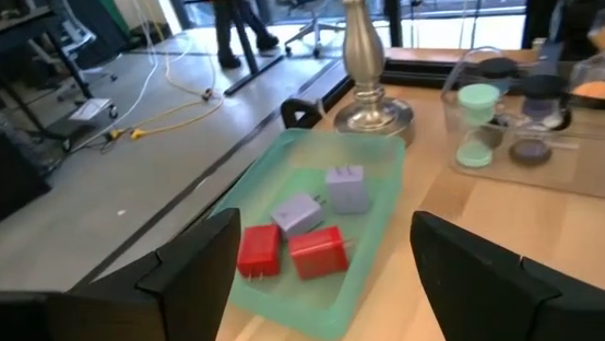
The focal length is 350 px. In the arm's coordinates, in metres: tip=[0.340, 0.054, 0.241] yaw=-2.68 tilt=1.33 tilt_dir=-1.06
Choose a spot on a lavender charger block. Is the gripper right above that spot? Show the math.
Lavender charger block: at (350, 202)
Going straight down, the gripper lands: below the picture
Error right in the picture ≈ 0.019 m
Error up in the picture ≈ 0.258 m
Picture right, in the arm's axes = (cos(yaw), sin(yaw)) = (cos(-2.68), sin(-2.68)) = (-0.895, -0.445)
Picture up, in the arm's axes = (-sin(yaw), cos(yaw)) = (0.445, -0.895)
Move = error right × picture right + error up × picture up = 0.019 × (-0.895, -0.445) + 0.258 × (0.445, -0.895) = (0.098, -0.239) m
Goal = tip + move = (0.340, 0.054) + (0.098, -0.239) = (0.438, -0.185) m
Length of the move = √(0.098² + (-0.239)²) = 0.258 m
Lined up (within 0.02 m)? 0.258 ≥ 0.02, so no
